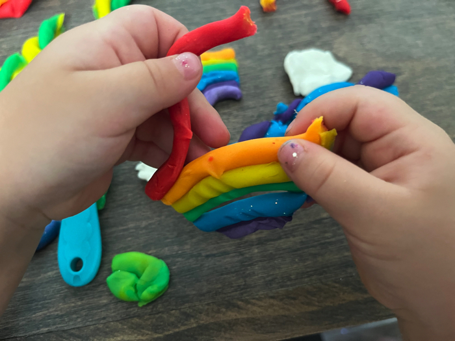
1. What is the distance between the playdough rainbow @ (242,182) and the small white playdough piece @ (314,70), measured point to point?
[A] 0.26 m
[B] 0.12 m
[B] 0.12 m
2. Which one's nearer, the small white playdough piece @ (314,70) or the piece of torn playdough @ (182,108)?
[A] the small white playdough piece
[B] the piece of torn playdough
[B] the piece of torn playdough
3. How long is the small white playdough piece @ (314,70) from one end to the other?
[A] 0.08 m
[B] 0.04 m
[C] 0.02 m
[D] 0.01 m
[B] 0.04 m
